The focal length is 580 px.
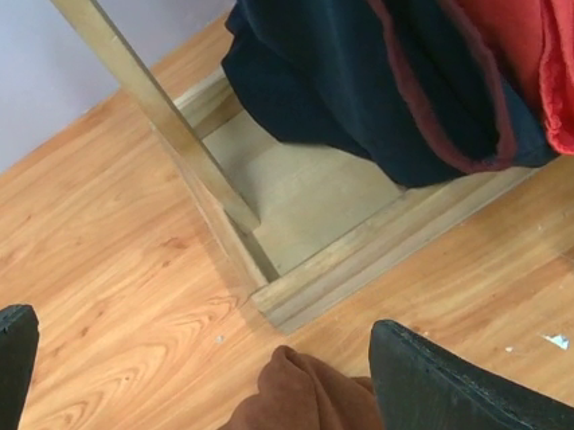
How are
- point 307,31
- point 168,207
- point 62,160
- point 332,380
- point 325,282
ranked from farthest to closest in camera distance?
point 62,160 → point 168,207 → point 325,282 → point 332,380 → point 307,31

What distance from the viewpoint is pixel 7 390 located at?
0.388 feet

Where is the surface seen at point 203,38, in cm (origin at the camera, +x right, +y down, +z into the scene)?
(-9.5, -19.7, 65.5)

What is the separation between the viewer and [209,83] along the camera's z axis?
0.53m

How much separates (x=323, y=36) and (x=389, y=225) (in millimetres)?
147

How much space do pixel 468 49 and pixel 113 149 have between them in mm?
450

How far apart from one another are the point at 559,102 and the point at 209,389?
29.7 centimetres

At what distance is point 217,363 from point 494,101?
0.29 metres

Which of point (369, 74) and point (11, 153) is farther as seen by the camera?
point (11, 153)

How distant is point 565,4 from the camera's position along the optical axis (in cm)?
25.2

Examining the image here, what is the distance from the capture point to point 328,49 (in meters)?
0.31

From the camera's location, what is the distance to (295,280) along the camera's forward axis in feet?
1.31

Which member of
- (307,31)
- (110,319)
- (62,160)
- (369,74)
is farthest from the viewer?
(62,160)

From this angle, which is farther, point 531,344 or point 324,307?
point 324,307

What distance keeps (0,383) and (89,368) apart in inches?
15.39

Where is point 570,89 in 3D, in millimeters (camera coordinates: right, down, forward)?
(127, -56, 287)

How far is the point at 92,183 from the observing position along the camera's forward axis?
59.5 centimetres

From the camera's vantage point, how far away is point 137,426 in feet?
1.43

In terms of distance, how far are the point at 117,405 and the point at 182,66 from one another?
1.226 ft

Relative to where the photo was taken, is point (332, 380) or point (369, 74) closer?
point (369, 74)

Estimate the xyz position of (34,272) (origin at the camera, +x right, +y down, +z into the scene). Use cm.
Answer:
(-25.6, 5.7, 55.7)

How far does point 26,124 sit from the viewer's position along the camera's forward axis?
63.4 cm

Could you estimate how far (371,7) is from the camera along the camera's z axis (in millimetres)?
245
